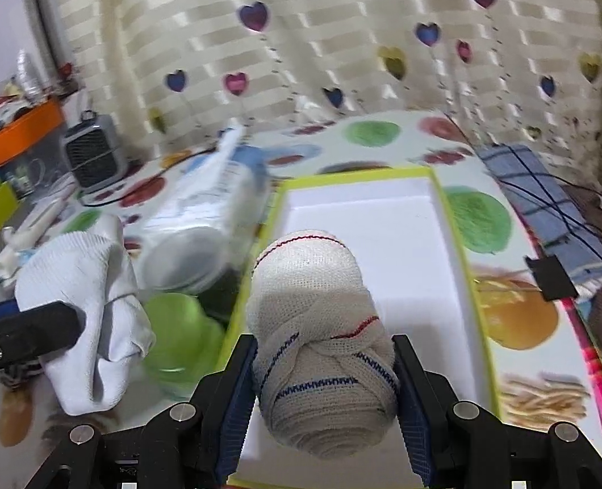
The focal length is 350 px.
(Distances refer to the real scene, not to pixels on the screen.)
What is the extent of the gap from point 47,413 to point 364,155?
457 millimetres

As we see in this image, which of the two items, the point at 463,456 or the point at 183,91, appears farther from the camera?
the point at 183,91

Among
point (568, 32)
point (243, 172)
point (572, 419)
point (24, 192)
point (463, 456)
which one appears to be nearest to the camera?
point (463, 456)

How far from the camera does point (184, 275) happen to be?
228 mm

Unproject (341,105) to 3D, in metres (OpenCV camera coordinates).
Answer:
(0.078, -0.278, 0.661)

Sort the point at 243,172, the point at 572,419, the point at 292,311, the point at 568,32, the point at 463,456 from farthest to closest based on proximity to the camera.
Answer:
the point at 568,32
the point at 243,172
the point at 572,419
the point at 292,311
the point at 463,456

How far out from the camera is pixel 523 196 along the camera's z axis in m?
0.558

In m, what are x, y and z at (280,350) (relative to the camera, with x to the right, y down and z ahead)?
(-0.006, 0.031, 0.098)

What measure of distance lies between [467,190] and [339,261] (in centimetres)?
26.9

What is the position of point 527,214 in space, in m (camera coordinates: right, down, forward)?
(0.408, -0.057, 0.535)

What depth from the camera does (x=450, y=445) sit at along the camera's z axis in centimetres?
6.5

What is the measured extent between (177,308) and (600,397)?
0.894 feet

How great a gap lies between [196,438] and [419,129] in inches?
18.90

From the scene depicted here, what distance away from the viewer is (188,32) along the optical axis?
0.571 m

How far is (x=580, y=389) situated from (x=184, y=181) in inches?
14.76

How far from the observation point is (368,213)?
33.4cm

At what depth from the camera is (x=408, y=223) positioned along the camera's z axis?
0.310 meters

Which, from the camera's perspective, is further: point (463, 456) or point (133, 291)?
point (133, 291)

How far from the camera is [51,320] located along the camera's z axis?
0.355 ft

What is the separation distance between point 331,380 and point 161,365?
0.135 meters

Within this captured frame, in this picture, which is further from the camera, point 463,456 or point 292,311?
point 292,311

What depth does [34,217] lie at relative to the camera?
619 mm

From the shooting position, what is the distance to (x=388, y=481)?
142 millimetres
